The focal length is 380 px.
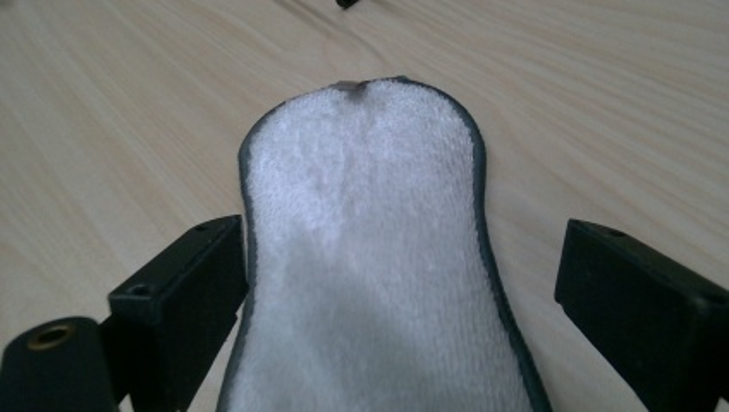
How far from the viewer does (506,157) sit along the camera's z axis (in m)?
0.158

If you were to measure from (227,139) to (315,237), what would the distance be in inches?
2.79

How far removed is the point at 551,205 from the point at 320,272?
9.4cm

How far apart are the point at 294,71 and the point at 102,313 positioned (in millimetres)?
139

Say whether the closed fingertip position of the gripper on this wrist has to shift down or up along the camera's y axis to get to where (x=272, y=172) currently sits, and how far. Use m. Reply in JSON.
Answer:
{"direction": "up", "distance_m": 0.021}

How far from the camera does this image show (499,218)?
14.7 cm

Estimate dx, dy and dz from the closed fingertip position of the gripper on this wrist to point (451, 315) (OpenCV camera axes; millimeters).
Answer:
(22, 33, 21)

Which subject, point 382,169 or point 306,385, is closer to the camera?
point 306,385

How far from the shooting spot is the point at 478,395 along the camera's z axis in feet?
0.399

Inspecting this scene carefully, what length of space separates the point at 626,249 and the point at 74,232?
202 mm

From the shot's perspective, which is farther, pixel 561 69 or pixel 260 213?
pixel 561 69

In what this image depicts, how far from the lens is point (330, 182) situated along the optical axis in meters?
0.154

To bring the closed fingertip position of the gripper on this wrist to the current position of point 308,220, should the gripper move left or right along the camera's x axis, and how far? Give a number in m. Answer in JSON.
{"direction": "left", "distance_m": 0.031}

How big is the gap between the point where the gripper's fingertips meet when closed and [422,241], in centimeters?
3.7

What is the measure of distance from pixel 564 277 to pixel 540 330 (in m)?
0.048

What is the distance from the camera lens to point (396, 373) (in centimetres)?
12.6

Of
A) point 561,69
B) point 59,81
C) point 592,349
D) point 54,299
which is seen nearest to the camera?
point 592,349

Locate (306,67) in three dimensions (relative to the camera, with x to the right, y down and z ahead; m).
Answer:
(-0.029, -0.071, 0.192)

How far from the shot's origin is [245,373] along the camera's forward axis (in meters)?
0.127

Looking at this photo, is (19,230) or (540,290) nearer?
(540,290)

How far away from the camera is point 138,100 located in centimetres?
19.5

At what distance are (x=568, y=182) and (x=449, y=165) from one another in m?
0.048

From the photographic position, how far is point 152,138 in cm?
18.3

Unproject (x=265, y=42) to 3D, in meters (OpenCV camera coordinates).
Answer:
(-0.054, -0.089, 0.203)

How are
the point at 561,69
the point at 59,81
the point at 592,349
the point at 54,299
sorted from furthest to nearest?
the point at 59,81, the point at 561,69, the point at 54,299, the point at 592,349

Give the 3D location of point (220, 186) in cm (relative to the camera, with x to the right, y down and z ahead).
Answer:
(-6.4, -0.9, 16.7)

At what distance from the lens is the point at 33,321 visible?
0.148 meters
